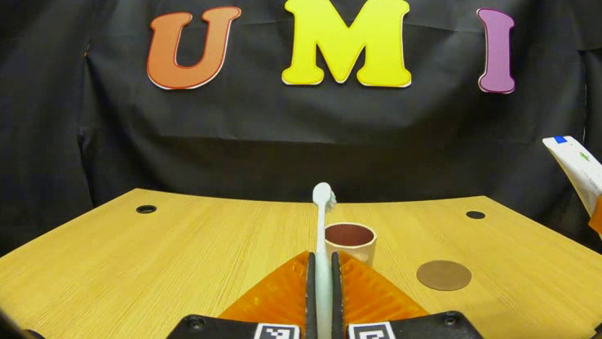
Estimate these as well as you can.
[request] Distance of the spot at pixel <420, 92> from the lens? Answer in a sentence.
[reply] From where the picture was taken, the spot at pixel <420, 92> is about 58.0cm away.
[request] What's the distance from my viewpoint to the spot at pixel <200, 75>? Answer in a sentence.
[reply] The spot at pixel <200, 75> appears at a camera distance of 61.9cm.
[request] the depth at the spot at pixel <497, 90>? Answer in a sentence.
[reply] The distance between the lens and the spot at pixel <497, 90> is 53.2cm.
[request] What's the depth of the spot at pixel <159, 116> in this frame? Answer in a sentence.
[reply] The estimated depth of the spot at pixel <159, 116> from the camera is 62.9cm.
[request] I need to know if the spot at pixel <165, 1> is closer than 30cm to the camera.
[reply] nope
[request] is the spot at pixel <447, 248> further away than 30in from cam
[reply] nope
